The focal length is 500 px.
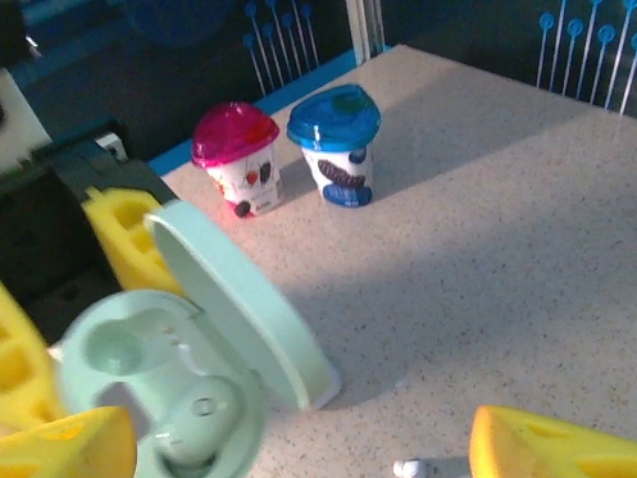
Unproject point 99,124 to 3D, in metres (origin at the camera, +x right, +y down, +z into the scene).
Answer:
(-0.082, -0.043, 0.185)

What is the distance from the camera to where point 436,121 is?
26.00 inches

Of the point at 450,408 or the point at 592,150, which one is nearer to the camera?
the point at 450,408

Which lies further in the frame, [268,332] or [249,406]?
[249,406]

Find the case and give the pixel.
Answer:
(158, 401)

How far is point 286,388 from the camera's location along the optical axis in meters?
0.114

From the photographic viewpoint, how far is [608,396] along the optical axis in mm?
367

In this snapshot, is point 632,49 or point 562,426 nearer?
point 562,426

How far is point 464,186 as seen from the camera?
56.0 centimetres

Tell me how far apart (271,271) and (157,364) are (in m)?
0.404

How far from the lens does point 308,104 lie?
1.749ft

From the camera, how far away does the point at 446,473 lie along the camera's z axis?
35.0cm

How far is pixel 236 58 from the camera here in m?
0.767

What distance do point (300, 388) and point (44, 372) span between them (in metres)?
0.068

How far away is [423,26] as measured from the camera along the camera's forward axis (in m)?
0.781

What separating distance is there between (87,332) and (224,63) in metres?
0.701

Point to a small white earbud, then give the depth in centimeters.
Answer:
[414, 472], 34.2 centimeters

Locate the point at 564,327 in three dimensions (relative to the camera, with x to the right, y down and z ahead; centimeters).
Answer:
(19.9, 7.2, 41.3)

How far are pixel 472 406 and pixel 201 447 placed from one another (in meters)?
0.315
